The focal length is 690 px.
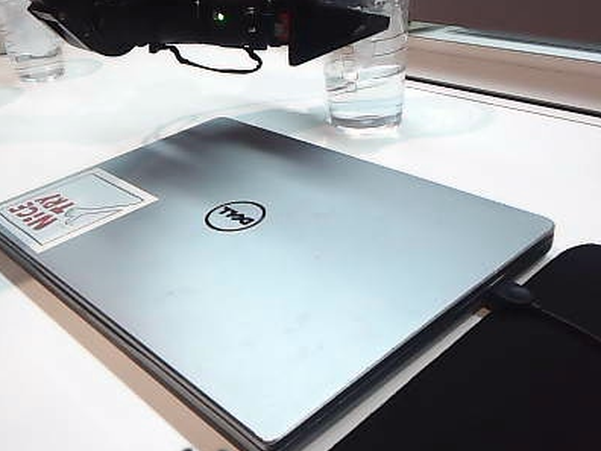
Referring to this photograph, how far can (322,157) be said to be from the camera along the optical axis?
1.698 ft

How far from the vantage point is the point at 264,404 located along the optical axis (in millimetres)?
299

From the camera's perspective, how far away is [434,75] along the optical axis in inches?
28.35

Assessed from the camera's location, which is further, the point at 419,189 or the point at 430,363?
the point at 419,189

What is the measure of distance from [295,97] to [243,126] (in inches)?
5.24

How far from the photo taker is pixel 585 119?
58.5cm

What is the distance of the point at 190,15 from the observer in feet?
1.839

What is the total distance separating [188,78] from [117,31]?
26.7 cm

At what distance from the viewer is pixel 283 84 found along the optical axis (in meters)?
0.743

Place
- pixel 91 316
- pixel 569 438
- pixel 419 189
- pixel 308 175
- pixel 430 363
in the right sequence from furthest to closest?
pixel 308 175 → pixel 419 189 → pixel 91 316 → pixel 430 363 → pixel 569 438

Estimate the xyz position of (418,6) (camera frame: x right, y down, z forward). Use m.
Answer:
(0.141, -0.263, 0.834)

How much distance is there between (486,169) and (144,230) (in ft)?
0.839

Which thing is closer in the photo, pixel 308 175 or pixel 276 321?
pixel 276 321

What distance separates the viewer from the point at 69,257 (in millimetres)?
422

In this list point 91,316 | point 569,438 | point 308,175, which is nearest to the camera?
point 569,438

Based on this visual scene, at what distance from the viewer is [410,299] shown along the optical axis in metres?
0.354

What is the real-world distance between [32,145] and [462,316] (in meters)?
0.468

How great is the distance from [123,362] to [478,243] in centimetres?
20.5

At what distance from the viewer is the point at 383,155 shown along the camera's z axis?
0.560 m

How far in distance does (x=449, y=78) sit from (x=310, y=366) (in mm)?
472

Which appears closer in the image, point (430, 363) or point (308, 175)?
point (430, 363)

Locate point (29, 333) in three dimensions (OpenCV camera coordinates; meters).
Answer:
(-0.154, 0.061, 0.389)

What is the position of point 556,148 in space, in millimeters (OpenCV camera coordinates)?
(197, -60, 542)
